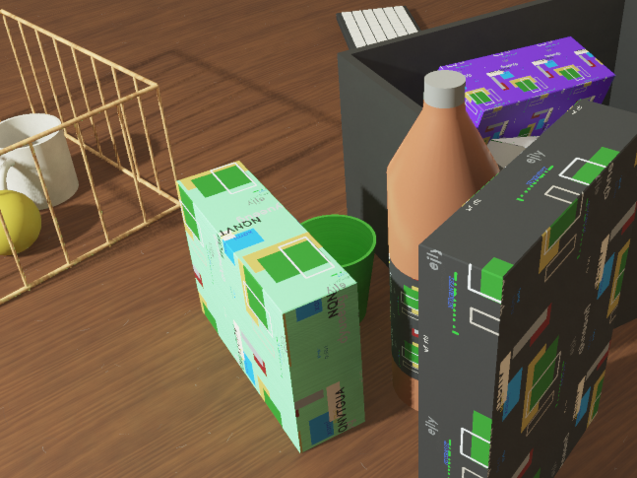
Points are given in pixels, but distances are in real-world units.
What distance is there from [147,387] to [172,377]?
2.5 centimetres

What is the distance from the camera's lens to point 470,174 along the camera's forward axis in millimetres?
607

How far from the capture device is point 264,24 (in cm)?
150.9

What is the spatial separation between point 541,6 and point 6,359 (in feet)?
2.27

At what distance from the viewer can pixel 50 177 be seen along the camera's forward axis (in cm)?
105.0

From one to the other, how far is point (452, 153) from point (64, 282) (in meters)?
0.52

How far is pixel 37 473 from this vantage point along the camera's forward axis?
0.73 metres

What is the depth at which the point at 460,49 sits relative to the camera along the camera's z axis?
91.9 centimetres

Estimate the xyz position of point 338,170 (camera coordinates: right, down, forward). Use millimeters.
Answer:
(26, -89, 1091)

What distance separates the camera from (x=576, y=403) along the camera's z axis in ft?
2.15

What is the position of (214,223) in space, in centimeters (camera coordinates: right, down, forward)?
(-9.1, -1.4, 72.8)

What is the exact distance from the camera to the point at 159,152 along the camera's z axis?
1.16 meters

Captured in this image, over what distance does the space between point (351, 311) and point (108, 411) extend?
27.1cm

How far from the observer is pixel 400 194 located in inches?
24.61

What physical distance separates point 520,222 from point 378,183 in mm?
410

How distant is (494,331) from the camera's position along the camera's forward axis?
1.496 feet

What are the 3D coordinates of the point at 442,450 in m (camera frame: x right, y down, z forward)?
(0.082, 0.141, 0.547)
